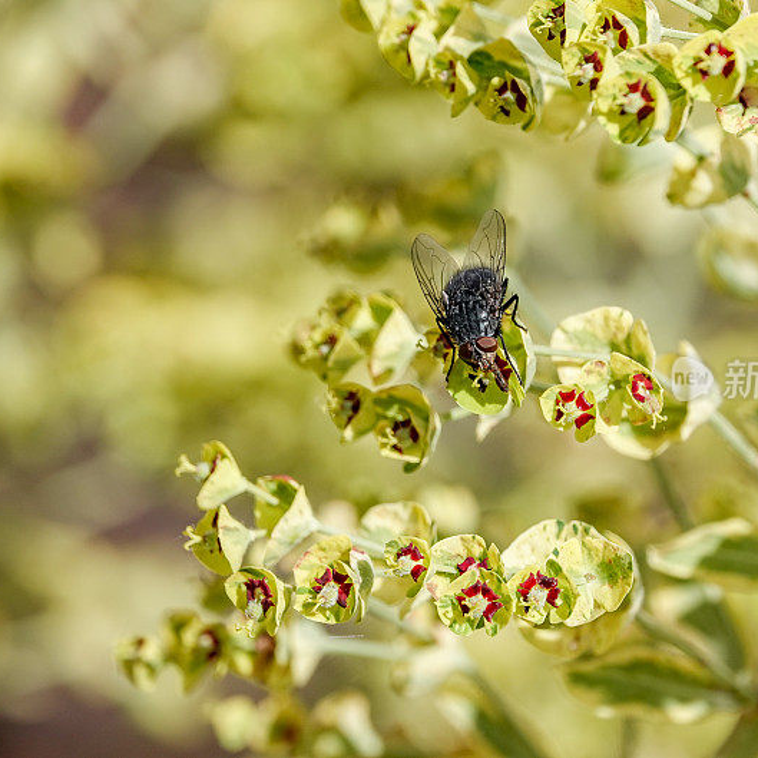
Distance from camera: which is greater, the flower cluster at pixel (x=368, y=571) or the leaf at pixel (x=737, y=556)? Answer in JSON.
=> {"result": "leaf"}
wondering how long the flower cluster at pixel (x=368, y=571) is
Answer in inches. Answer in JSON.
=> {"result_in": 1.2}
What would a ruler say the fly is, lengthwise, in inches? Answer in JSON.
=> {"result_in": 0.5}
